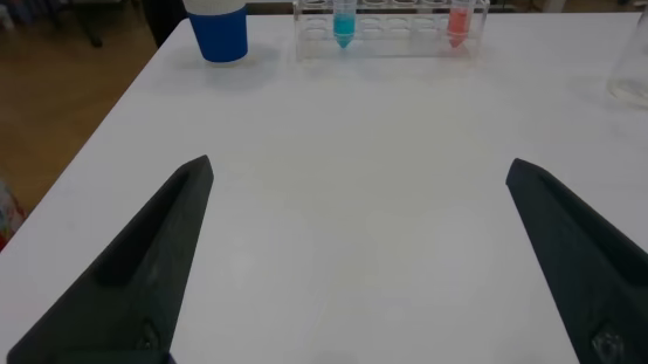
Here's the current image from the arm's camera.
Q: How far off is pixel (x=73, y=130) from whoever took this picture? Tell me briefly.
A: Roughly 163.5 cm from the viewpoint.
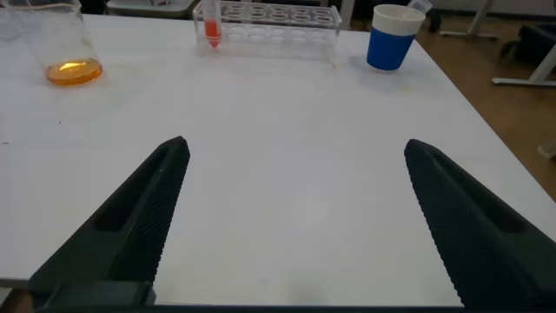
Q: How far off is pixel (x=211, y=64) from whoever took this picture? Tell me briefly.
A: Roughly 48.1 cm from the viewpoint.
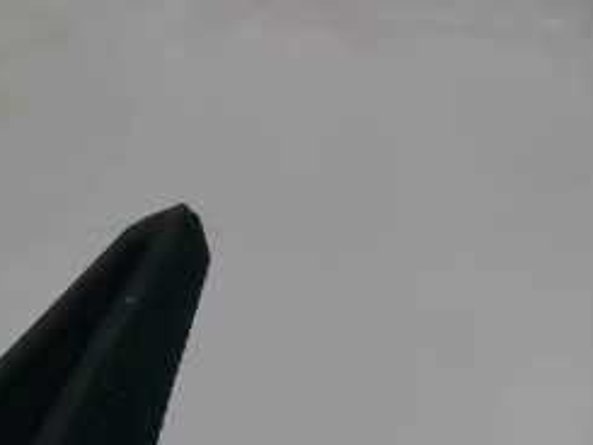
Q: How far off is pixel (x=548, y=332) from whoever took this picture? Tell me briefly.
A: Roughly 28.6 cm from the viewpoint.
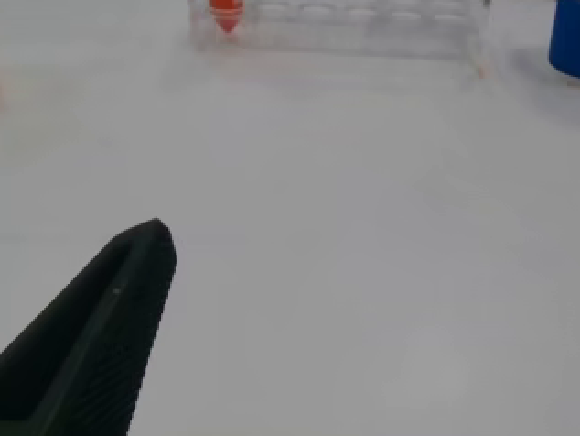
Q: How far off is pixel (x=357, y=361) from whoever took this picture? Tell me briefly.
A: Roughly 27.3 cm from the viewpoint.
